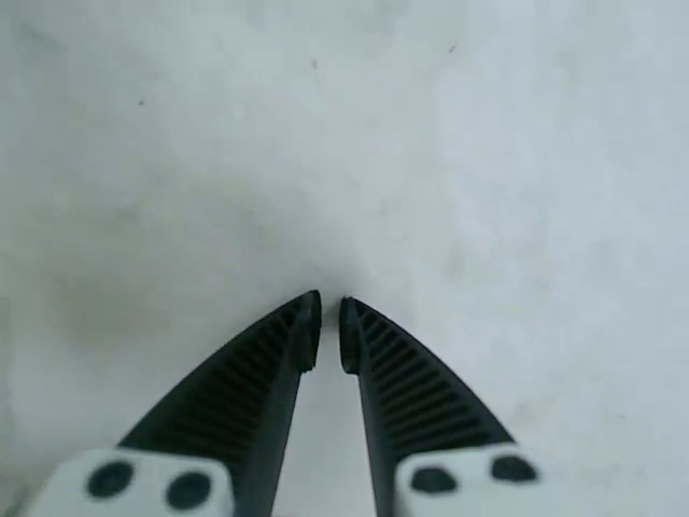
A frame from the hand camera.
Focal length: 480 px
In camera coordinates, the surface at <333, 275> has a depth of 13.1 cm.
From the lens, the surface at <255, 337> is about 11.3 cm away.
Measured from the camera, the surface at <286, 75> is 11.5 cm away.
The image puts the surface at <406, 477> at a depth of 7.6 cm.
